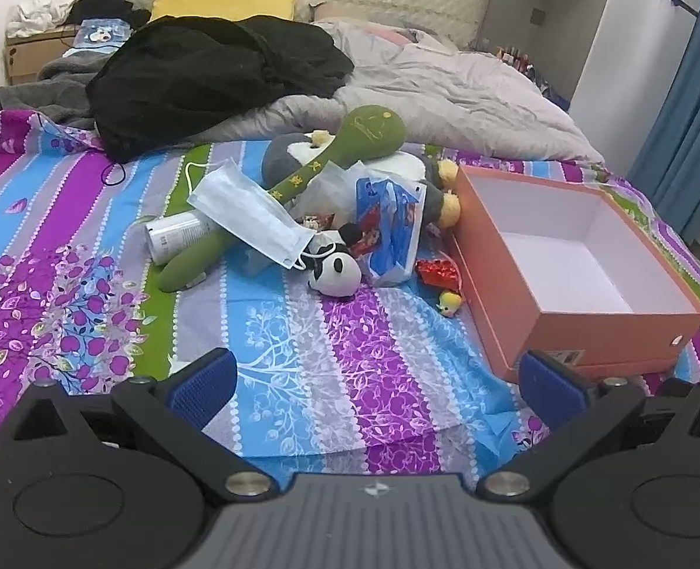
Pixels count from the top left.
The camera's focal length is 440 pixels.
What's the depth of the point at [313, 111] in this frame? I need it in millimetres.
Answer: approximately 814 mm
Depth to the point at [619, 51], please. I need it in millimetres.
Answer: approximately 1706 mm
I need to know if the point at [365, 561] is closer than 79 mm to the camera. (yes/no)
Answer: yes
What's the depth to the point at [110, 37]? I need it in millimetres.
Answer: approximately 1336 mm
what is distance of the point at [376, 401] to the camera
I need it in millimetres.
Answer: approximately 451 mm
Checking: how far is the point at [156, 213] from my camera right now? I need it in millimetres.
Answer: approximately 618 mm
